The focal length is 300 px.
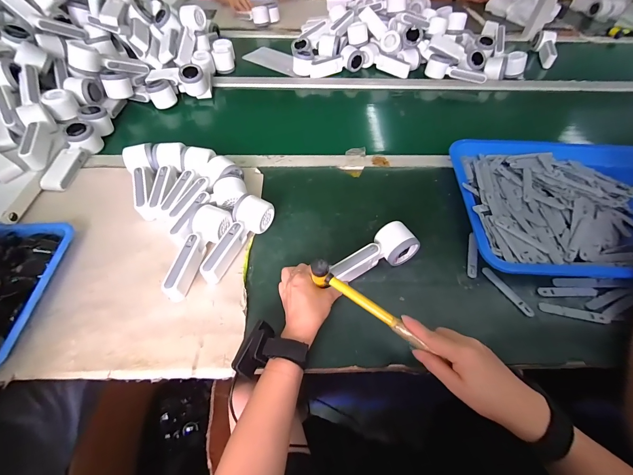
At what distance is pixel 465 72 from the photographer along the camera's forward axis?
87.4 cm

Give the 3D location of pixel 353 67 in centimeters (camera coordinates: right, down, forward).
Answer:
(11.1, -51.2, 90.1)

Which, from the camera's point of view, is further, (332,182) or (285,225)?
(332,182)

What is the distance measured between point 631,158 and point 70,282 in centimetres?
110.7

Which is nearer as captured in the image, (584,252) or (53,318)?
(53,318)

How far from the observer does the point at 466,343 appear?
338 mm

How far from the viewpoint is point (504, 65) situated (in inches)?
34.55

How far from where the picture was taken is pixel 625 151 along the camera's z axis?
0.655 m

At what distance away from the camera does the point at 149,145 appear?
23.07 inches

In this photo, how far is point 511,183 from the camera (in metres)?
0.589

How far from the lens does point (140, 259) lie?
19.77 inches

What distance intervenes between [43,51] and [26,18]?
11.3 cm

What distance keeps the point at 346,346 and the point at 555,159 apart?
2.050ft

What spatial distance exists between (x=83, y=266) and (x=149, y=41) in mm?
640

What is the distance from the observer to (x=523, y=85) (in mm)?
934

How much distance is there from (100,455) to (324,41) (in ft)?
3.906

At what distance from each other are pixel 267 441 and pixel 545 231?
1.781 ft

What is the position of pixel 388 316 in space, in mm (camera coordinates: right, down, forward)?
(93, 103, 388)

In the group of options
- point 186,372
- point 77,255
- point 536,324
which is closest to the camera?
point 186,372

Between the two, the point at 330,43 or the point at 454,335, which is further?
the point at 330,43

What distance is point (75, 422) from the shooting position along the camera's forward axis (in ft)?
1.766

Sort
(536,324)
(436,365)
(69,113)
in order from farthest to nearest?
(69,113) → (536,324) → (436,365)

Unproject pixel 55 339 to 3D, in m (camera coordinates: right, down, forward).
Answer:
(-0.375, 0.146, 0.429)
